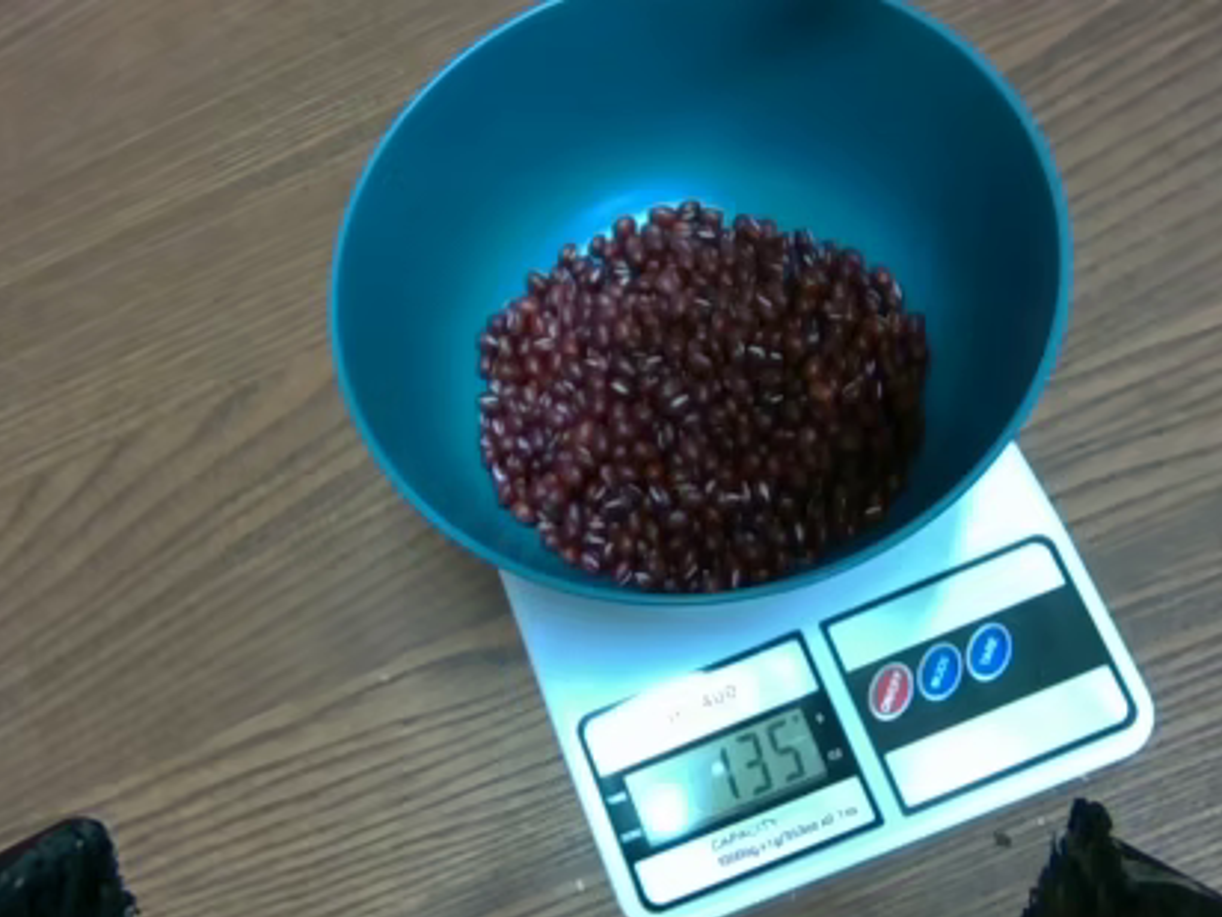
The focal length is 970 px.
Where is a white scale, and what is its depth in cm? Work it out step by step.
Pixel: (793, 728)
Edges: (566, 764), (1087, 574)
Size in the image = √((1087 - 566)² + (764 - 574)²) = 555 px
Physical size ≈ 15.3 cm
Depth = focal length · physical size / size in the image = 970 · 15.3 / 555 = 26.7 cm
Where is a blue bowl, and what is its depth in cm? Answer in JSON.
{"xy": [814, 114], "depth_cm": 26.6}
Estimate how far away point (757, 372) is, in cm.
25.8
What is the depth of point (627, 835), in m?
0.26
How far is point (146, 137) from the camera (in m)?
0.39
